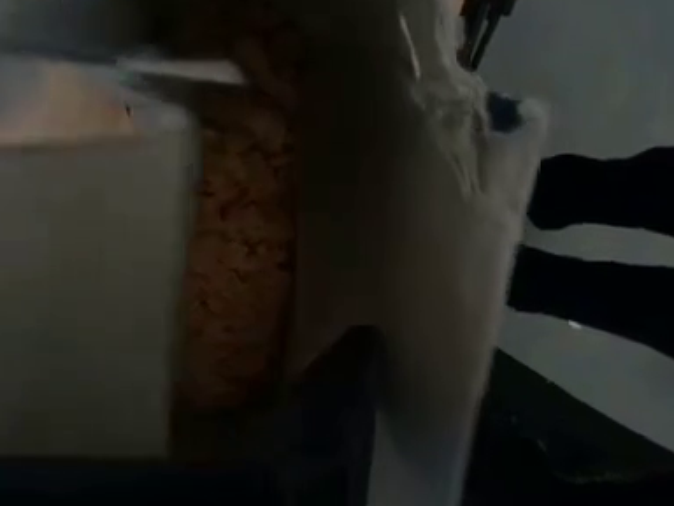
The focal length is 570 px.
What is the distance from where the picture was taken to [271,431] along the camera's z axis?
0.065 m

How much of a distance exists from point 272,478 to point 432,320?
0.067 meters

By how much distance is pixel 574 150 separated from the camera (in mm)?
1576

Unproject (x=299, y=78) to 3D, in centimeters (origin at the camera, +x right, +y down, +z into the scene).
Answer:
(-0.9, -4.3, 14.2)

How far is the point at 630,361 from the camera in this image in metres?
1.812

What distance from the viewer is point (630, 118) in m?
1.625

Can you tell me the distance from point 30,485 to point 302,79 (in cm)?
12.1

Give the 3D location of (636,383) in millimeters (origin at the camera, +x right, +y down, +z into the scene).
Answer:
(996, 436, 1840)

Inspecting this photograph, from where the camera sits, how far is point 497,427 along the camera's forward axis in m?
0.073

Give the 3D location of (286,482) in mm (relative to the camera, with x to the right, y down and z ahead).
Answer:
(-3, 14, 35)

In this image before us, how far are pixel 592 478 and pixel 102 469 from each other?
4.2cm

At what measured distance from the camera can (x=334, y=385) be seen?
77 mm

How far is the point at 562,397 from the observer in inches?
2.86

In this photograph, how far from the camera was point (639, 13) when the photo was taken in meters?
1.571

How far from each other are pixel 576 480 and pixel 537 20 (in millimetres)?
1628

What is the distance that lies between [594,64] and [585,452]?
1732 millimetres

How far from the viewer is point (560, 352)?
1696mm
